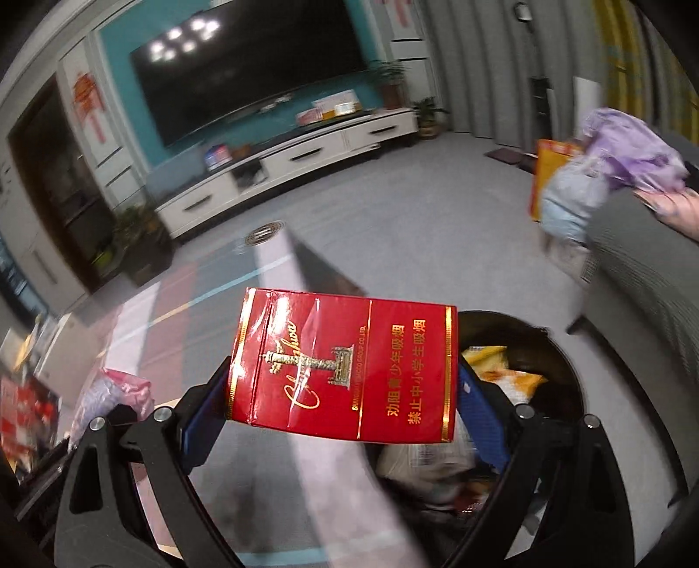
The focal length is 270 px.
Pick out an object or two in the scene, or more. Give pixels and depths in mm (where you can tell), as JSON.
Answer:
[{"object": "grey sofa", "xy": [647, 280]}, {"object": "black trash bin", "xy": [555, 379], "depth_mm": 209}, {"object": "red cigarette pack", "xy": [343, 365], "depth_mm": 94}]

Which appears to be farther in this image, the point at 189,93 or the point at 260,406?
the point at 189,93

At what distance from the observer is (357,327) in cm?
10.0

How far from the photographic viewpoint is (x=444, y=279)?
2.927ft

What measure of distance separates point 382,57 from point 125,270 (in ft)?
8.582

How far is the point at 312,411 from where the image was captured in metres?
0.087

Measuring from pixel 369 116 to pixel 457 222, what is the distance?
1.193 m

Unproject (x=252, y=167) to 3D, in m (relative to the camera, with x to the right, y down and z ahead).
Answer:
(-0.659, -0.815, 1.684)

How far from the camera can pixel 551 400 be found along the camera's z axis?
0.208 metres

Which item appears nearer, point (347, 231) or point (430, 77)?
point (347, 231)

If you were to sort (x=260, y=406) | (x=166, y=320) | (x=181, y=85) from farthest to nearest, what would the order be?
(x=181, y=85)
(x=166, y=320)
(x=260, y=406)

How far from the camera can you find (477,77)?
1522mm

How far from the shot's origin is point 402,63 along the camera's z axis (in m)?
1.710

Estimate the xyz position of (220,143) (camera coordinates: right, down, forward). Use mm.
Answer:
(-956, -1064, 1682)

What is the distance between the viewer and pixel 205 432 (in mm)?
71

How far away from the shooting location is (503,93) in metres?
1.393

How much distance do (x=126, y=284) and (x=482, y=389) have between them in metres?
2.532

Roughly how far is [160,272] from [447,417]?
2.025 metres
